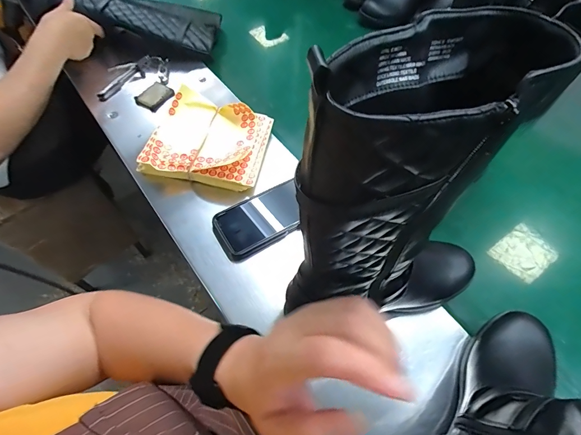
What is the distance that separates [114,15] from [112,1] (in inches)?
1.34

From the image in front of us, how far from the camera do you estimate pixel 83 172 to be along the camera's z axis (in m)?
0.82

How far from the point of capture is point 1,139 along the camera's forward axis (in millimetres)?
618

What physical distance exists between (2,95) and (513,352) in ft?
2.74

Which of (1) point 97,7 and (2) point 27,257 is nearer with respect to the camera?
(1) point 97,7

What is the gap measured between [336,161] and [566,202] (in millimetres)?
620

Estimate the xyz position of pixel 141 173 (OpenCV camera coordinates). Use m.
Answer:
(-0.243, -0.072, 0.550)

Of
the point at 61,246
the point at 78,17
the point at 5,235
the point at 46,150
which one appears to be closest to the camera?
the point at 78,17

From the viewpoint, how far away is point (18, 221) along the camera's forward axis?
0.80 metres

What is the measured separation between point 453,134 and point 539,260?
1.590ft

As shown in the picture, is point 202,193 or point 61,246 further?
point 61,246

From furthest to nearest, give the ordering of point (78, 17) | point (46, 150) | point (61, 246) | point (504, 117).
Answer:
1. point (61, 246)
2. point (46, 150)
3. point (78, 17)
4. point (504, 117)

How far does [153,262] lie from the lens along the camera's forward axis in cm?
129.6

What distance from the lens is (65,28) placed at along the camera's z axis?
0.62 meters

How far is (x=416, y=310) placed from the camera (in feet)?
1.46

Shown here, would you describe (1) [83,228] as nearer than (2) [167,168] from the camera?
No

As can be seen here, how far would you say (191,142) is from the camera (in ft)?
1.80

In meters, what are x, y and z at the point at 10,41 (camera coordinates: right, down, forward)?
(-0.514, -0.324, 0.619)

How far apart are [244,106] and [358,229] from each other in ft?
1.36

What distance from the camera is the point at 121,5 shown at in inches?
27.36

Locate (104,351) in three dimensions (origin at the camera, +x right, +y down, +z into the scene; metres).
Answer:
(-0.171, 0.123, 0.310)

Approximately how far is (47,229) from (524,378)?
1014 mm

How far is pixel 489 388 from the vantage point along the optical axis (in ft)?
1.12
